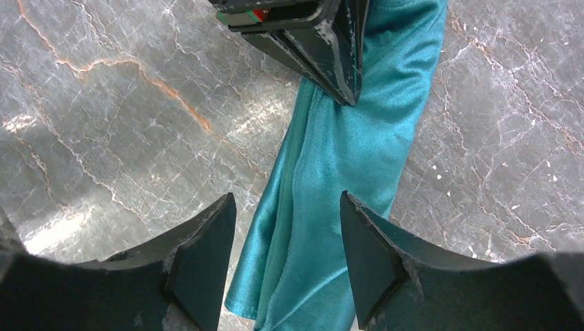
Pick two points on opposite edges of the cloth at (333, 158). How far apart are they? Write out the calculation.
Real size ≈ 8.2 cm
Opposite edges: (283, 141), (398, 180)
Apparent size = √((398 − 283)² + (180 − 141)²) = 121 px
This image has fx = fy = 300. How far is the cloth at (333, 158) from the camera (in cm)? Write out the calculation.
Distance from the camera = focal length × real size ÷ apparent size = 300 × 8.2 ÷ 121 = 20.3 cm
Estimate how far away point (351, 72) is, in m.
0.173
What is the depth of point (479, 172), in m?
0.203
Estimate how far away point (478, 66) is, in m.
0.200
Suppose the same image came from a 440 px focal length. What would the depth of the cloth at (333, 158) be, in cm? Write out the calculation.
Distance from the camera = focal length × real size ÷ apparent size = 440 × 8.2 ÷ 121 = 29.8 cm
